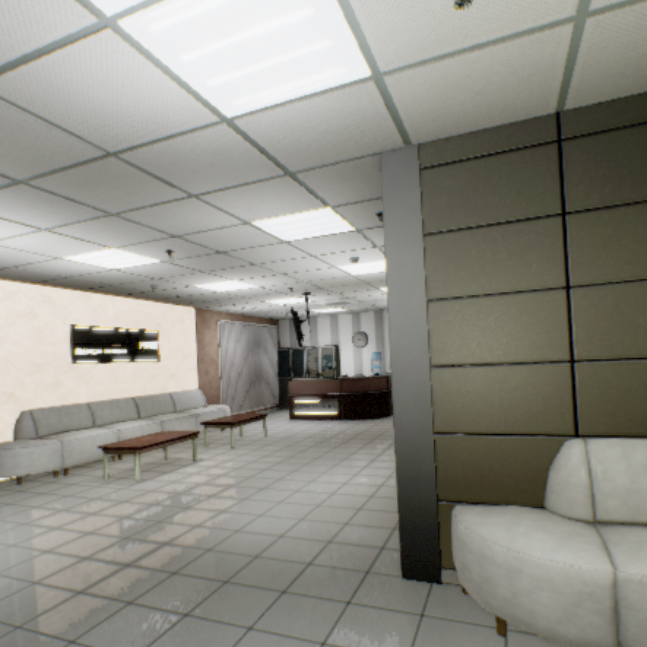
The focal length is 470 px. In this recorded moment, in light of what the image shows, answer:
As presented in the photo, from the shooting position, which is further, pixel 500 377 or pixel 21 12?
pixel 500 377

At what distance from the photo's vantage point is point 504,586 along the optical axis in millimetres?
2629

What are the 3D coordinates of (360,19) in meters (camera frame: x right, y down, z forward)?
(0.16, -1.42, 2.32)

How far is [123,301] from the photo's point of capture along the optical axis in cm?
1009

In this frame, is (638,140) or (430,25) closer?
(430,25)

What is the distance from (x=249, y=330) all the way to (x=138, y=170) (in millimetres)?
11302

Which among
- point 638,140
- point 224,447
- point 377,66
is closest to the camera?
point 377,66

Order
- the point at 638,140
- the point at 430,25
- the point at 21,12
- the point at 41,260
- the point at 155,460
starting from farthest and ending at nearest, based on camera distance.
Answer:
the point at 155,460 > the point at 41,260 > the point at 638,140 > the point at 430,25 > the point at 21,12

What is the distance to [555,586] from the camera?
96.2 inches

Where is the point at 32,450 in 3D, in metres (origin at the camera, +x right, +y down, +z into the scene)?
(-4.54, 2.00, 6.94)

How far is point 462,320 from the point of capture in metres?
3.50

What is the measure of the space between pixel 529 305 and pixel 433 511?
1.64 meters

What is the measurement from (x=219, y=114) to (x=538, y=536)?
3214 mm

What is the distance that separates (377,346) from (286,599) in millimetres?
12989

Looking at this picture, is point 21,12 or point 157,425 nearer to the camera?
point 21,12

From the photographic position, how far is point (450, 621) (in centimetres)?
290

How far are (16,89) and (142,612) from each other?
11.1 feet

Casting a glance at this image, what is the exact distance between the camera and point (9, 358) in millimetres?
7535

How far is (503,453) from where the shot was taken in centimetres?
334

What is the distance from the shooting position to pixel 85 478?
23.3 feet

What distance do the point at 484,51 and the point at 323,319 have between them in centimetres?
1418

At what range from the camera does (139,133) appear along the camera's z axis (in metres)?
3.20

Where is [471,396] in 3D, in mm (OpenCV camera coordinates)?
(1067, 544, 3439)
